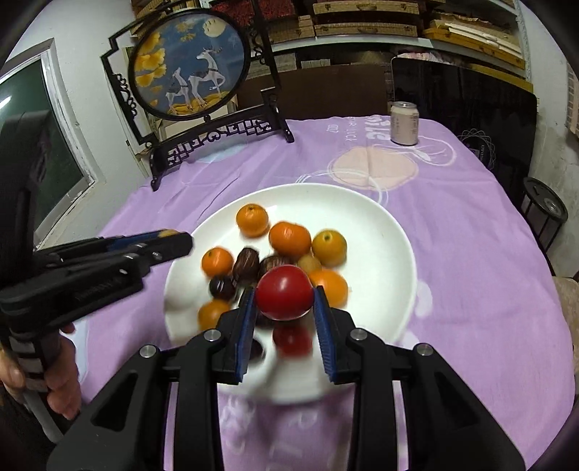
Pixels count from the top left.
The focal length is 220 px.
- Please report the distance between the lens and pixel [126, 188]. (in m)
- Maybe 1.17 m.
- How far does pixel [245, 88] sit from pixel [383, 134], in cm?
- Roughly 95 cm.
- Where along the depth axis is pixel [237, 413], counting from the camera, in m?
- 0.14 m or so.
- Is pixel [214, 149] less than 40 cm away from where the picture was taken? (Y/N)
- N
